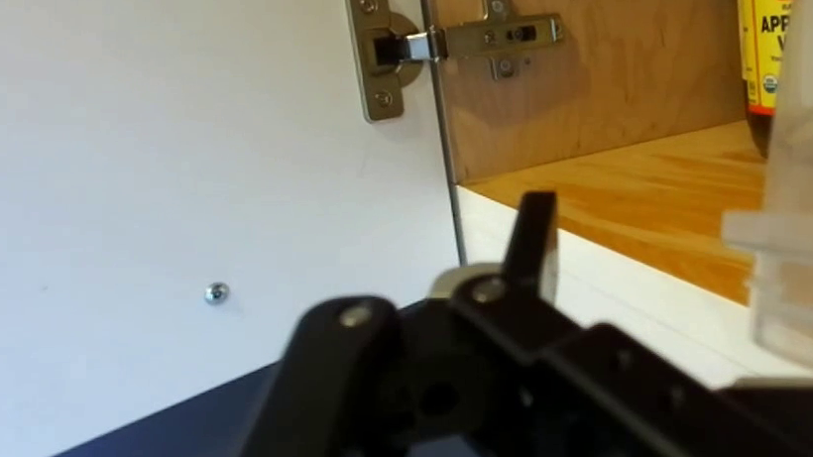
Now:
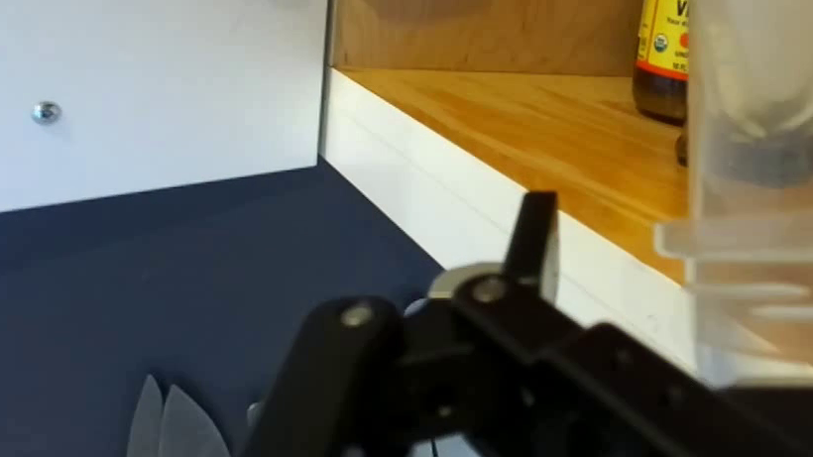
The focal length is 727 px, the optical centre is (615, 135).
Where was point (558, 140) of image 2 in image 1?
[691, 211]
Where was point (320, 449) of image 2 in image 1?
on the gripper
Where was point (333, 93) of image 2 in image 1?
[463, 210]
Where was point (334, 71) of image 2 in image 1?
[459, 188]
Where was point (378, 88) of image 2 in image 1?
[501, 195]
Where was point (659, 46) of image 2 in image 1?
[770, 86]
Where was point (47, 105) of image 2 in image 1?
[216, 286]
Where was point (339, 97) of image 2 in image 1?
[469, 213]
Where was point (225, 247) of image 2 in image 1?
hidden
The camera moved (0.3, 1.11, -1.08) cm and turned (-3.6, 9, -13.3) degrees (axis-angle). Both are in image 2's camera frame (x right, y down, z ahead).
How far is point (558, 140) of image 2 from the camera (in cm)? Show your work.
Match in image 1: (691, 211)
Lens distortion: small
With the camera's turn undone = (691, 211) rotated by (3.6, -9, 13.3) degrees = (563, 167)
Shift in y = 167 - 140 = 27 px
Pixels from centre = 167 - 135 = 32 px
Depth = (focal length * move down - pixels from centre * move ahead) / shift = (727 * 1.11 - 32 * (-1.08)) / 27 = (806.97 - (-34.56)) / 27 = 841.53 / 27 = 31.2 cm
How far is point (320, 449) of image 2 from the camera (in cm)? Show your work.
Match in image 1: it moves with the camera, so can't triangulate
Depth by eye: about 8.2 cm
